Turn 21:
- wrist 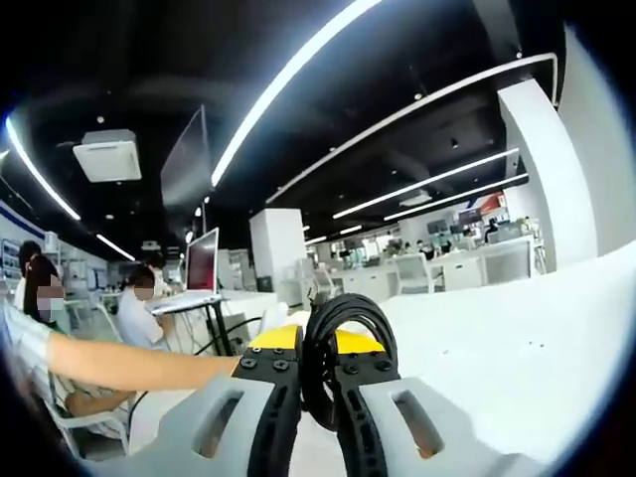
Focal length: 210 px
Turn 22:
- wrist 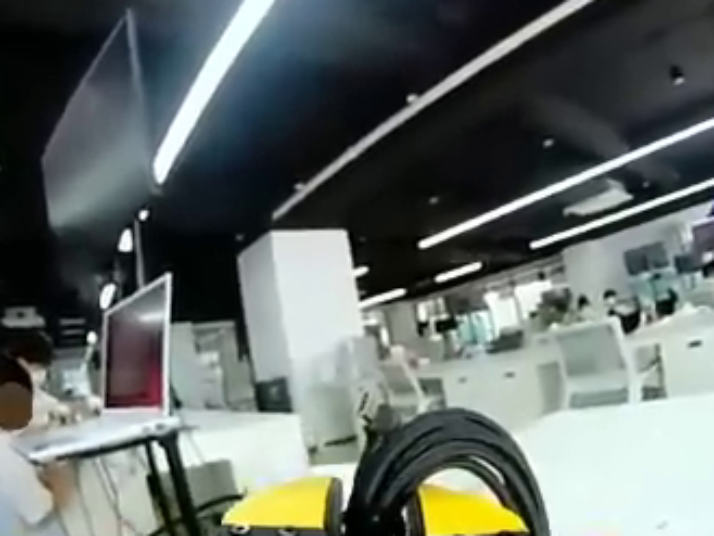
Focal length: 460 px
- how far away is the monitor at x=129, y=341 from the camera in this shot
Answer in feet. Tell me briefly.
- Depth: 2.7 ft.
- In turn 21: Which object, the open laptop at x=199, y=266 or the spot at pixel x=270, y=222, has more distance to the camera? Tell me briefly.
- My answer is the spot at pixel x=270, y=222.
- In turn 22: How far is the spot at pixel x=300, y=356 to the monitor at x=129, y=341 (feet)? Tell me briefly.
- approx 12.0 ft
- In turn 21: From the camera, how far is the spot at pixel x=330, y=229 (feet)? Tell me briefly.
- Around 17.3 ft.
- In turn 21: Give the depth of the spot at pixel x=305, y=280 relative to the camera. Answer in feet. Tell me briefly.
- Estimated at 12.8 ft.
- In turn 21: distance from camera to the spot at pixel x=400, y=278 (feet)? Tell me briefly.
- 7.7 ft.
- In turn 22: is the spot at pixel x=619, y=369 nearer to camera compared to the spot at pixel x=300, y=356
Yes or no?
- Yes
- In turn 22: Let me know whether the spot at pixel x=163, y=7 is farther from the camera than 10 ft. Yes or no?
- No
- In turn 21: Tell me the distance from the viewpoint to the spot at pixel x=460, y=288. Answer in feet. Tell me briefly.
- That's 5.7 ft.
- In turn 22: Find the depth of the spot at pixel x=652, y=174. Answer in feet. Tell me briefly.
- Depth: 14.8 ft.
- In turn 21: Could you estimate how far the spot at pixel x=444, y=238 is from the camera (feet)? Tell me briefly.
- Roughly 13.9 ft from the viewpoint.
